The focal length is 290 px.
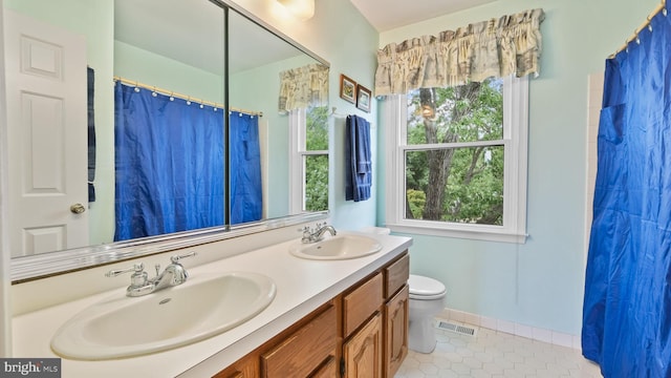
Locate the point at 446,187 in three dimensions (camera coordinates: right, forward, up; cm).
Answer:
(92, 240, 1)

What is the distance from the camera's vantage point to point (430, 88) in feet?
7.88

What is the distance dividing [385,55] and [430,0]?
19.5 inches

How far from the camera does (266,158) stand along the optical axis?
4.92ft

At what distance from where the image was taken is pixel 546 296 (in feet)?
6.70

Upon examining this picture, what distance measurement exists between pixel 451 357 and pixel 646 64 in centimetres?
183

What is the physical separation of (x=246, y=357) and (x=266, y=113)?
3.73 ft

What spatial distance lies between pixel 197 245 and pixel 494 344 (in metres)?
2.05

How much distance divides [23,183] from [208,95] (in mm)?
659

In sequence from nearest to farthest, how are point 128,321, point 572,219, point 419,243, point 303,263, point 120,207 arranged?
point 128,321
point 120,207
point 303,263
point 572,219
point 419,243

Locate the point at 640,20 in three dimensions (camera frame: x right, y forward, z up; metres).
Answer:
(1.79, 1.70, 0.99)

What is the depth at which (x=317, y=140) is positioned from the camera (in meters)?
1.84

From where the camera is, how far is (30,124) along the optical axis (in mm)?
752

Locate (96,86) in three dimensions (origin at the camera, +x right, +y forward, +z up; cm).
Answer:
(-73, 88, 31)

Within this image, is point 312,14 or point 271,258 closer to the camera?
point 271,258

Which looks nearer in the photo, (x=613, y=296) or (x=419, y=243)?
(x=613, y=296)

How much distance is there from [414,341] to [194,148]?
180 cm

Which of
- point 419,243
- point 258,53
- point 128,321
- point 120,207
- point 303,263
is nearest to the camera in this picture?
point 128,321

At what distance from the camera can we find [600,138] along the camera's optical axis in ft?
5.51

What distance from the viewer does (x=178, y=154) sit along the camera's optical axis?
3.66 feet

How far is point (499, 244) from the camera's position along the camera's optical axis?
2.18 metres

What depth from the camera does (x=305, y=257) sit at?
1.24 meters

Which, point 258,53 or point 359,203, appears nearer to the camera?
point 258,53
